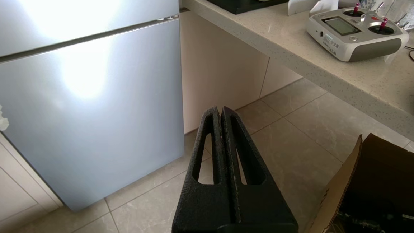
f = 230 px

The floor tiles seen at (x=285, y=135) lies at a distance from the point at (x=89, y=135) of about 1090 mm.
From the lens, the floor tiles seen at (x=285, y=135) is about 1438 mm away.
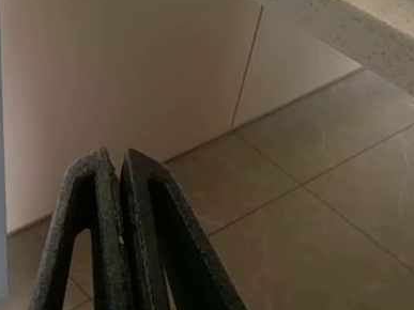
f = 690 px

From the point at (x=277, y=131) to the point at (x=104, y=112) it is 567 mm.
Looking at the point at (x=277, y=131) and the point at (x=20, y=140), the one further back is the point at (x=277, y=131).
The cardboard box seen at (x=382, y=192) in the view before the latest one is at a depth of 1022 mm.
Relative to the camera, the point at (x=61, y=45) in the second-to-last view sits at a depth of 625 mm.
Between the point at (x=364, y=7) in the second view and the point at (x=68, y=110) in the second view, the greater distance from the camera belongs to the point at (x=68, y=110) in the second view.
